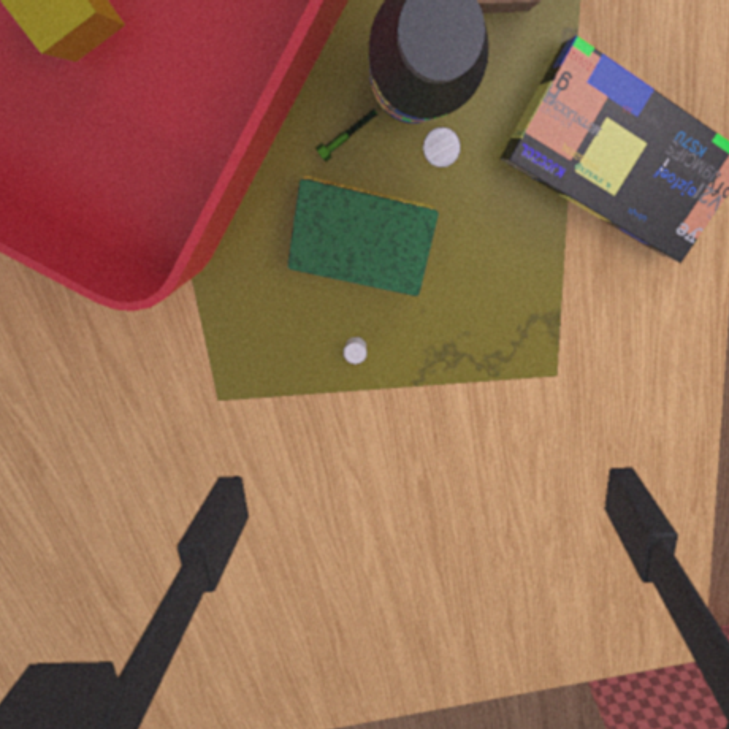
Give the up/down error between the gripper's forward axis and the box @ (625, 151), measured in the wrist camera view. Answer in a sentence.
The box @ (625, 151) is 8 cm up.

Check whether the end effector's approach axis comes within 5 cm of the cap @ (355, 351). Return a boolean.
False

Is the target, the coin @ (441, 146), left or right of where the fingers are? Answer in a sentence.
That's right.

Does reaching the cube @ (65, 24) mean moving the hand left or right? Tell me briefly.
Left, judging by the image.

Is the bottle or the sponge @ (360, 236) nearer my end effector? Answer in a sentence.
It's the bottle.

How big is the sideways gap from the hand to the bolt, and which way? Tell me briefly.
About 5 cm to the left.

